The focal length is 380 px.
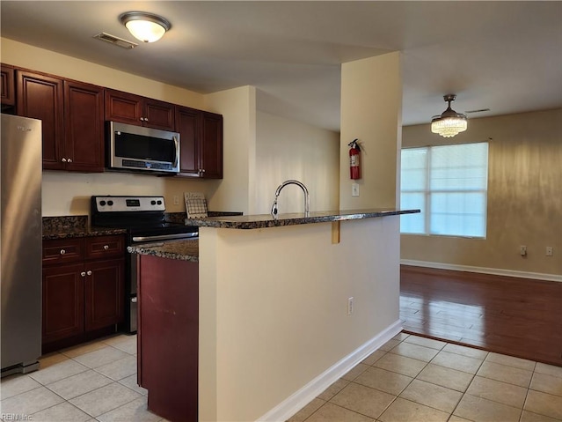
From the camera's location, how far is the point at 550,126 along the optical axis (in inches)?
207

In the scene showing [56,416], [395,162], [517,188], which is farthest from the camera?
[517,188]

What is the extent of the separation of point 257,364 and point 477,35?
2756mm

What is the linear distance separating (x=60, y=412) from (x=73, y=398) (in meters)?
0.14

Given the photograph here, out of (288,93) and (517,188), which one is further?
(517,188)

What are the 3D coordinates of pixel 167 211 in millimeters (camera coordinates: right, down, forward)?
(-1237, 10, 4173)

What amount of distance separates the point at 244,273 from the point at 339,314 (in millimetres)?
980

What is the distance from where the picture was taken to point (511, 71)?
3.65 meters

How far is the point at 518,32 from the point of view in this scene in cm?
277

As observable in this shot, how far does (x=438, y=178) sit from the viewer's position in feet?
20.3

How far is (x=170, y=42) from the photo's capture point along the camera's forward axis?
9.67 feet

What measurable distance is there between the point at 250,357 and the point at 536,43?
10.3ft

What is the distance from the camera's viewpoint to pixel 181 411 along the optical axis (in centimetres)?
188

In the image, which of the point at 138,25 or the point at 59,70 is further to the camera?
the point at 59,70

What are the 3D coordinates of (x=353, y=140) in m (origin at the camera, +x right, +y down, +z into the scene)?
(0.65, -0.63, 3.40)

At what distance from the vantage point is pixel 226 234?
1.59m

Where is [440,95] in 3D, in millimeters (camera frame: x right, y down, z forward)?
(1878, -1359, 4514)

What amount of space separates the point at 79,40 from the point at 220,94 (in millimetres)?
1660

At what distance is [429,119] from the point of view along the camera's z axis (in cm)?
589

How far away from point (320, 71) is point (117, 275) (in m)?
2.60

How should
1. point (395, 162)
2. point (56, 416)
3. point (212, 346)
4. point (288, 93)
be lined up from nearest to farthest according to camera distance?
point (212, 346), point (56, 416), point (395, 162), point (288, 93)

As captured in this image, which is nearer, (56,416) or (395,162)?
(56,416)

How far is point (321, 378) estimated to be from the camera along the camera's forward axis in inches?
88.5
